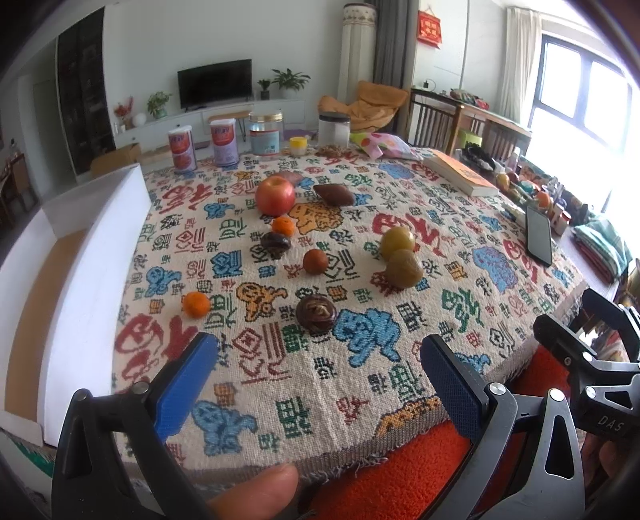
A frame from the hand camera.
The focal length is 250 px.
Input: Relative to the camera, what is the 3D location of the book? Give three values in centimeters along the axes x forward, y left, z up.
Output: (53.1, -37.3, 24.0)
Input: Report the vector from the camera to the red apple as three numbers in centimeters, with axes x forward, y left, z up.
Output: (36.6, 6.4, 10.7)
